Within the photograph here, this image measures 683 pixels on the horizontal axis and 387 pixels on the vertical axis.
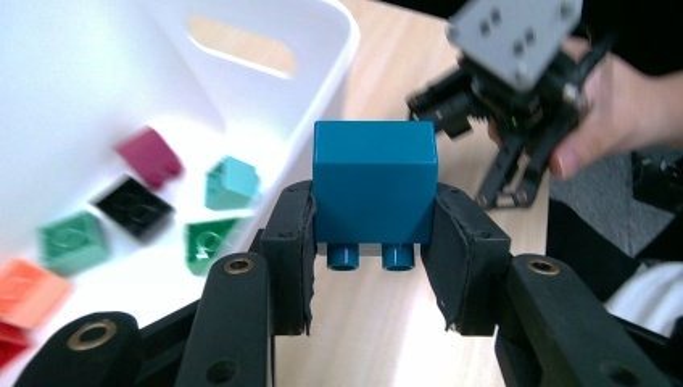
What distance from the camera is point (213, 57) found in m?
0.247

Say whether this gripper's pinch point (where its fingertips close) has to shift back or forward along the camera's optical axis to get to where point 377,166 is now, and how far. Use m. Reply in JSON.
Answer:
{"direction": "back", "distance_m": 0.019}

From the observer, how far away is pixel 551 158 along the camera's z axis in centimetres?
20.2

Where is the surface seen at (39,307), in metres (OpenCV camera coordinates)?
(-0.183, 0.070, 0.211)

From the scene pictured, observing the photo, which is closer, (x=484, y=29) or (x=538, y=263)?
(x=538, y=263)

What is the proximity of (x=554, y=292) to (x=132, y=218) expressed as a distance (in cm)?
25.1

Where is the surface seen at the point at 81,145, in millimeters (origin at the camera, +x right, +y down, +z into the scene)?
(-183, -33, 244)

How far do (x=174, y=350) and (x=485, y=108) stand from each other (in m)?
0.223

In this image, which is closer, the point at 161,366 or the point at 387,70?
the point at 161,366

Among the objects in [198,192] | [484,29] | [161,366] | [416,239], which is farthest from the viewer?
[198,192]

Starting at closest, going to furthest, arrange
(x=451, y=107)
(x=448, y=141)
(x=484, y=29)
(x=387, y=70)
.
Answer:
(x=484, y=29) < (x=451, y=107) < (x=448, y=141) < (x=387, y=70)

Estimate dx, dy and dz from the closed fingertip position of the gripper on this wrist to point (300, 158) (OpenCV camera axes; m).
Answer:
(-0.026, -0.020, 0.022)

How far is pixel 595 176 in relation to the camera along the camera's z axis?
3.894ft

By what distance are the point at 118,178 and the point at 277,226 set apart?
0.253 meters

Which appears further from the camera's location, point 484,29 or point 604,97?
point 604,97

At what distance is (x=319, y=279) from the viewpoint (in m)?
0.257

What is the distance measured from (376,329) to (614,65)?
23.3 centimetres

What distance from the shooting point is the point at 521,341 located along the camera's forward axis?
0.219 feet

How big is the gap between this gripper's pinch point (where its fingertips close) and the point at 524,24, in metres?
0.124

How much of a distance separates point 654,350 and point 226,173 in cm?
24.4

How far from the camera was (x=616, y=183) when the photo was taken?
1.175 metres

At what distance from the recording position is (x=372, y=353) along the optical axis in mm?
232

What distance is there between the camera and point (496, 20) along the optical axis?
6.67 inches

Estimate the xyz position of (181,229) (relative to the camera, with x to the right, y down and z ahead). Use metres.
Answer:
(-0.119, 0.028, 0.262)

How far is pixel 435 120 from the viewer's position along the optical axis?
9.47 inches

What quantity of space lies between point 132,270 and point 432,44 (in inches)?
15.43

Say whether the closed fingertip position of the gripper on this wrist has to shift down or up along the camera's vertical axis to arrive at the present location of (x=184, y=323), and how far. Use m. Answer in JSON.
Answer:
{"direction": "down", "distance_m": 0.019}
